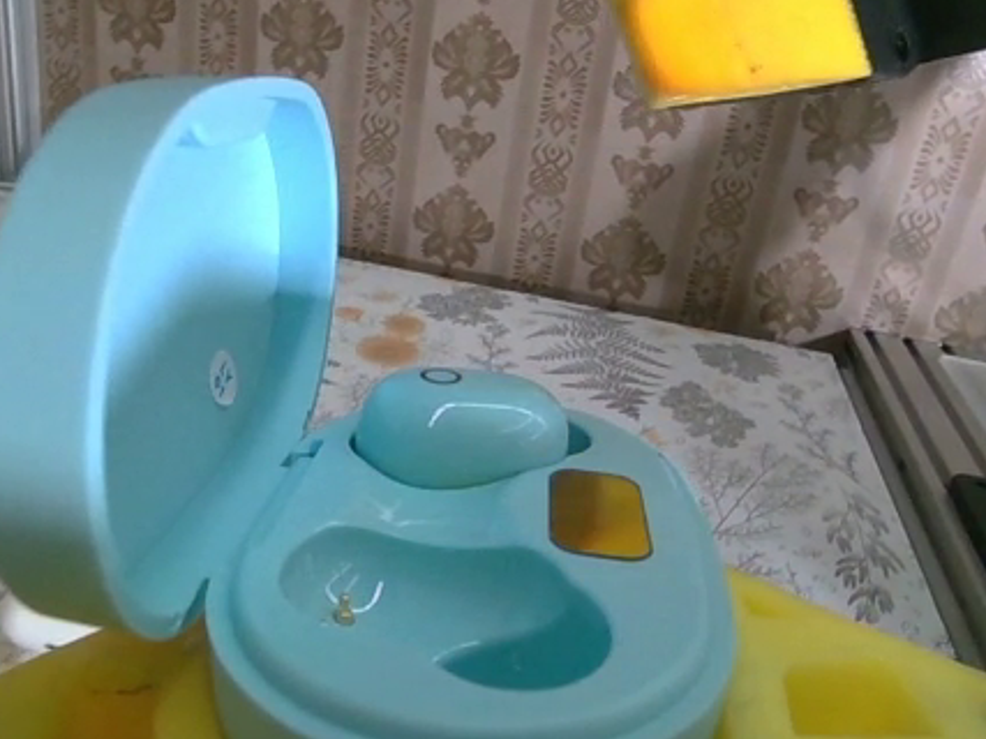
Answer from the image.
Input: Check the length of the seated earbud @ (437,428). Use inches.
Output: 0.8 inches
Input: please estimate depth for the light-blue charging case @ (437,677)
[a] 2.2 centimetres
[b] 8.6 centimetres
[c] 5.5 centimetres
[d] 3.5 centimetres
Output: [c]
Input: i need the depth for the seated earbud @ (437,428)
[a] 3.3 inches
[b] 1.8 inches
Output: [a]
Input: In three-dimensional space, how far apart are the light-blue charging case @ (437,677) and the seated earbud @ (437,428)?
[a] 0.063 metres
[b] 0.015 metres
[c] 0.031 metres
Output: [c]
